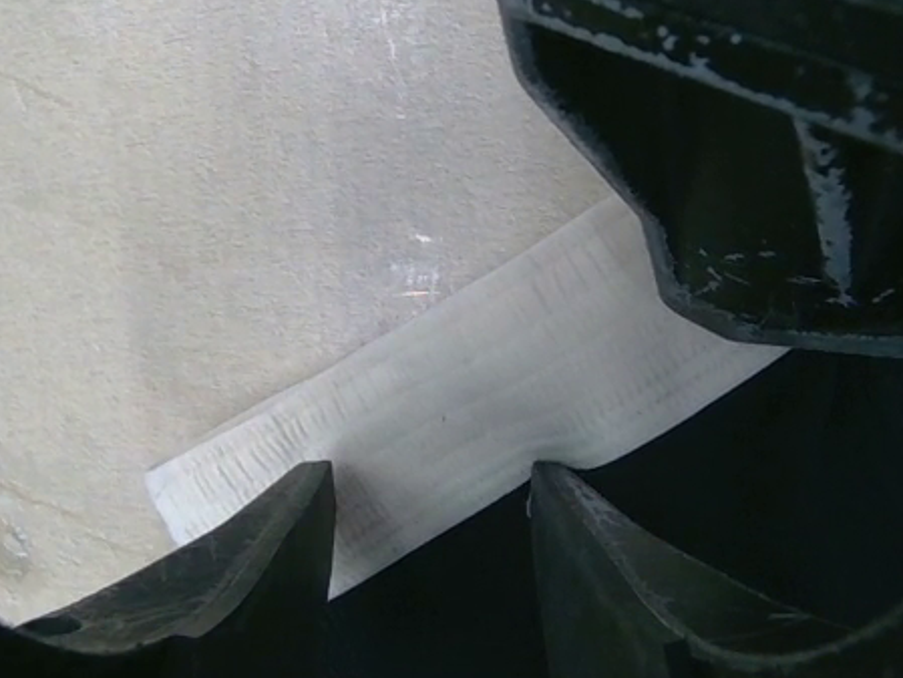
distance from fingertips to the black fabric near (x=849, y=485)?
Roughly 6.7 centimetres
